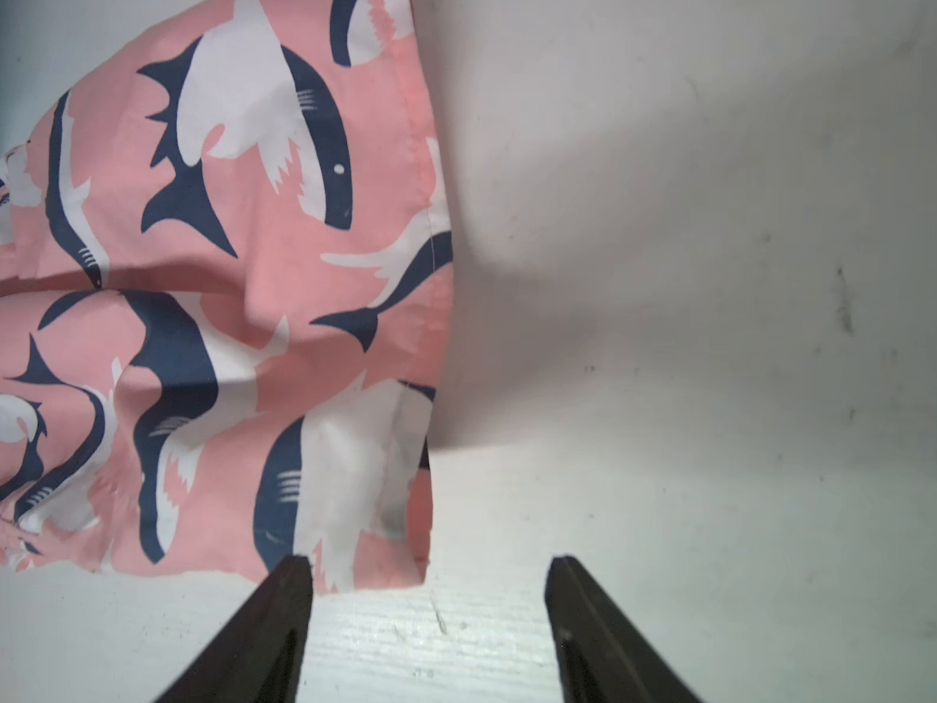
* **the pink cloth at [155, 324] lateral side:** Left
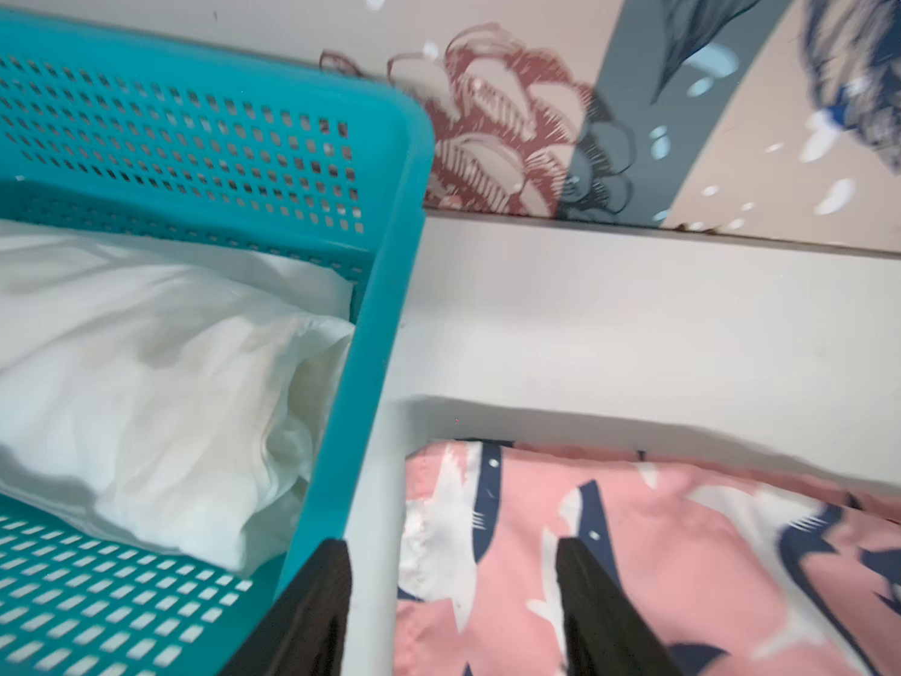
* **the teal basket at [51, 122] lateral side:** Left
